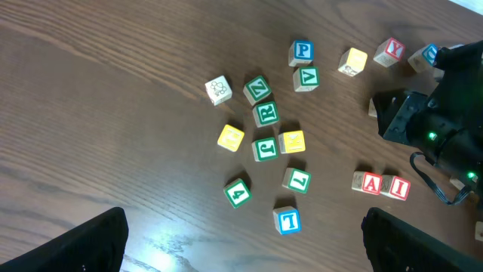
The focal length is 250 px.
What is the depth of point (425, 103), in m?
0.294
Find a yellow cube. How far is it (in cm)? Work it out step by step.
Position in the image: (232, 135)
Edge pixels: (225, 148), (235, 128)
Span in the image = sqrt((235 - 225)^2 + (148 - 128)^2) = 22 px
True span ≈ 3.1 cm
Distance = focal length * true span / span in the image = 250 * 3.1 / 22 = 35.2 cm
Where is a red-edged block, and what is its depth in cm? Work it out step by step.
Position in the image: (396, 186)
Edge pixels: (392, 197), (397, 177)
Span in the image = sqrt((397 - 392)^2 + (197 - 177)^2) = 21 px
True span ≈ 3.2 cm
Distance = focal length * true span / span in the image = 250 * 3.2 / 21 = 38.1 cm
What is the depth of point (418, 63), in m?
0.415
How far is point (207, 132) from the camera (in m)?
0.377
